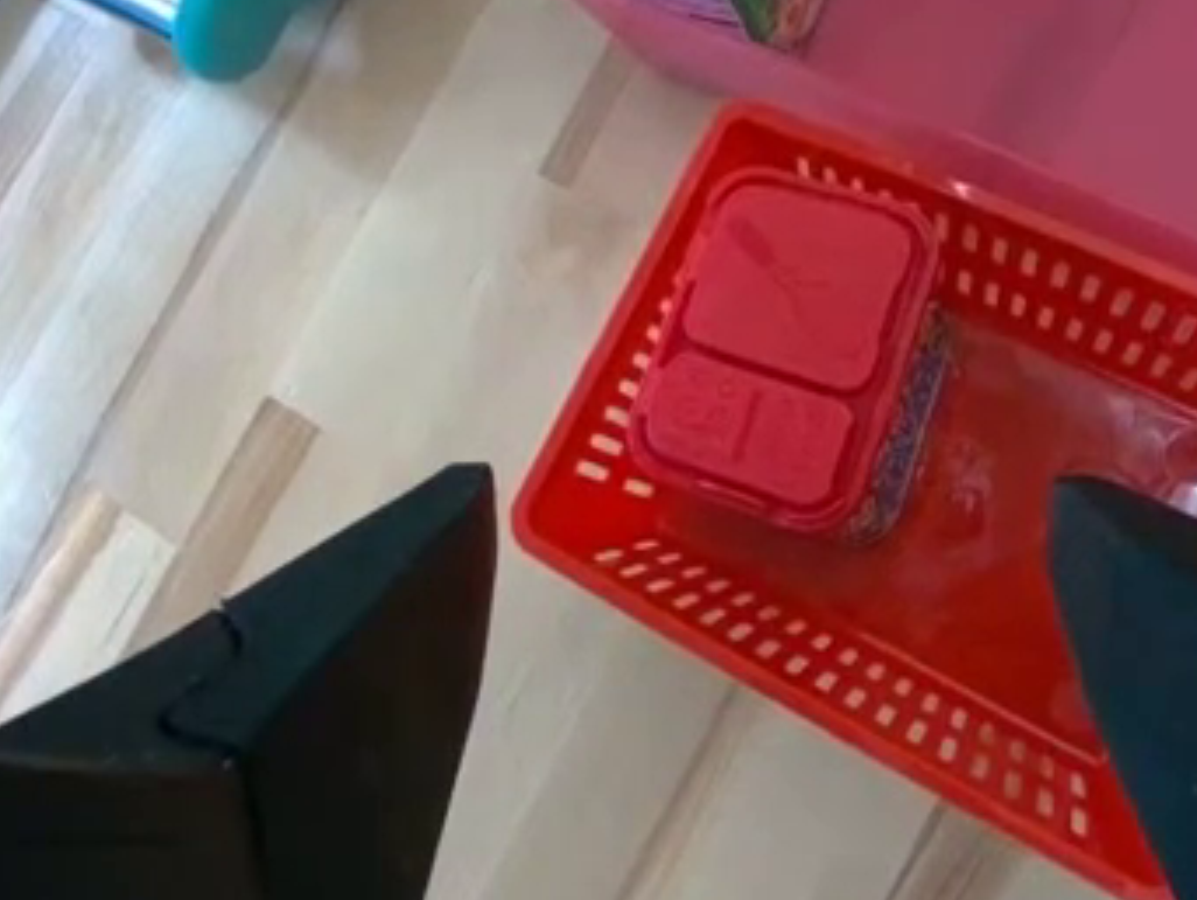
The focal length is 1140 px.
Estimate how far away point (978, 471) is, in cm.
28.1
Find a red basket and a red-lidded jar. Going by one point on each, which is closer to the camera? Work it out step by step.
Red basket: at (1188, 435), depth ≈ 26.9 cm
Red-lidded jar: at (775, 351), depth ≈ 21.5 cm
Depths: 21.5 < 26.9
Closer: red-lidded jar
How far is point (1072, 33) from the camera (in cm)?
30.1
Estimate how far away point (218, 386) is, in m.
0.346
